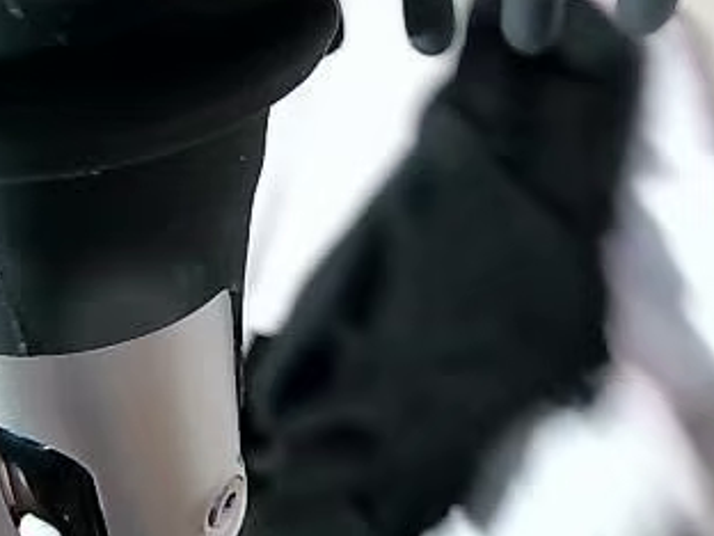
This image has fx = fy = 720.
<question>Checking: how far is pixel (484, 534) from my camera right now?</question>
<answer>12.4 in.</answer>
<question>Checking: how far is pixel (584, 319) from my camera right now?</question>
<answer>11.0 in.</answer>
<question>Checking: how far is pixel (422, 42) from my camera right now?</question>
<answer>6.4 in.</answer>
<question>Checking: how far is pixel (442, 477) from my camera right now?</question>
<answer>12.8 in.</answer>
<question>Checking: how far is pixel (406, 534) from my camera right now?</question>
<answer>13.3 in.</answer>
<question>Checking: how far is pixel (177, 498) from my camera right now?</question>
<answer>4.4 in.</answer>
